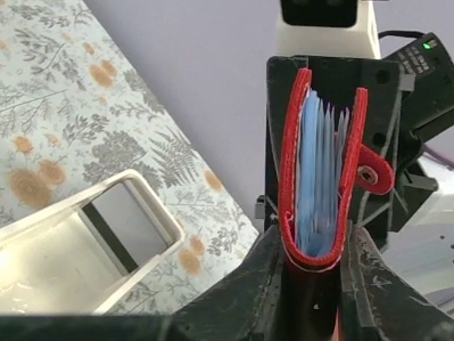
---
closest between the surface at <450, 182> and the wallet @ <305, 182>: The wallet @ <305, 182>.
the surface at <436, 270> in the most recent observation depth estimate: 51 cm.
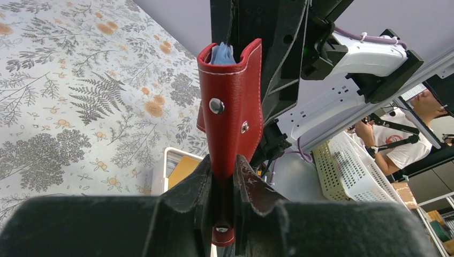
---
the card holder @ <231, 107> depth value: 9 cm.
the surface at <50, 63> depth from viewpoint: 44 cm.
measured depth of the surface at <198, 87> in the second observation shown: 74 cm.
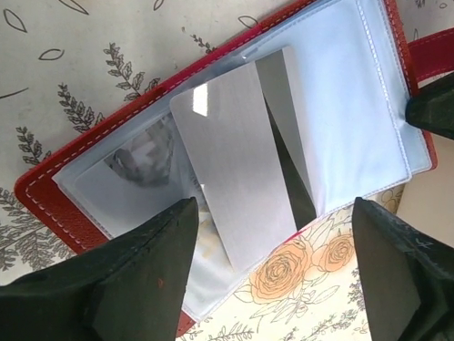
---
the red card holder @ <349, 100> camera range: 16 cm.
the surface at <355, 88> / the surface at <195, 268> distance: 10 cm.
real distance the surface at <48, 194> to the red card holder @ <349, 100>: 12 cm.
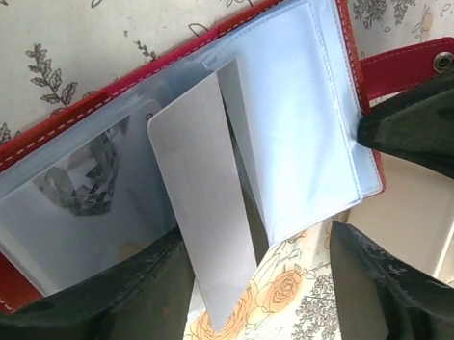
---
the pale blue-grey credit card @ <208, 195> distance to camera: 14 cm.
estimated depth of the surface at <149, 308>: 9 cm.
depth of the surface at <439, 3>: 23 cm.
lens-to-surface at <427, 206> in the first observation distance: 39 cm.
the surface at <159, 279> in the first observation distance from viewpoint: 59 cm.
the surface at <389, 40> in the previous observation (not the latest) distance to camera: 16 cm.
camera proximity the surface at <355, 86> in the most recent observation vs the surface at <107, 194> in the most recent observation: The surface at <107, 194> in the most recent observation.
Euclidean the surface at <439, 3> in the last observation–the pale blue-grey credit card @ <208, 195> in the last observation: 19 cm.
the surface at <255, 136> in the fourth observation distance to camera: 15 cm.
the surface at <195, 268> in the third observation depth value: 17 cm.
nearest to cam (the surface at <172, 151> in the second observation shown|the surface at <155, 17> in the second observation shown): The surface at <172, 151> in the second observation shown.
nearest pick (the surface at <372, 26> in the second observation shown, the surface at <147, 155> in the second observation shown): The surface at <147, 155> in the second observation shown.
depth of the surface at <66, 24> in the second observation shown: 52 cm.
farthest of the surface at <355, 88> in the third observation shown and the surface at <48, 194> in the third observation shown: The surface at <355, 88> in the third observation shown.
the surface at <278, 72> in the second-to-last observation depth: 15 cm.
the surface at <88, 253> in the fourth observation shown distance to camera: 12 cm.
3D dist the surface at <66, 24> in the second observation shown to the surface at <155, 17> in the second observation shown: 36 cm.
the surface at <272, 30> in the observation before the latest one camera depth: 14 cm.
